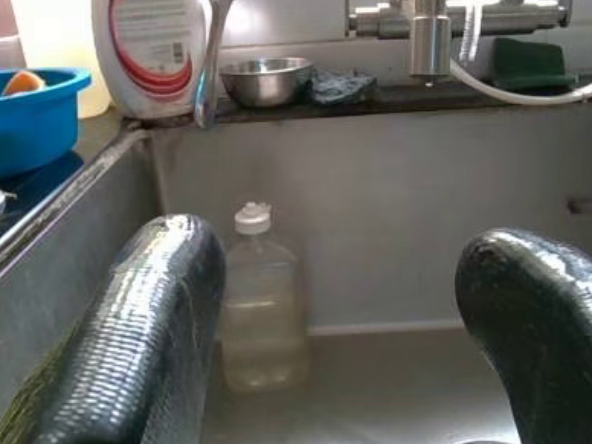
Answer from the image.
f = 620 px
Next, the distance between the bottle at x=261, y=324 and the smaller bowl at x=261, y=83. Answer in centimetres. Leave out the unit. 20.6
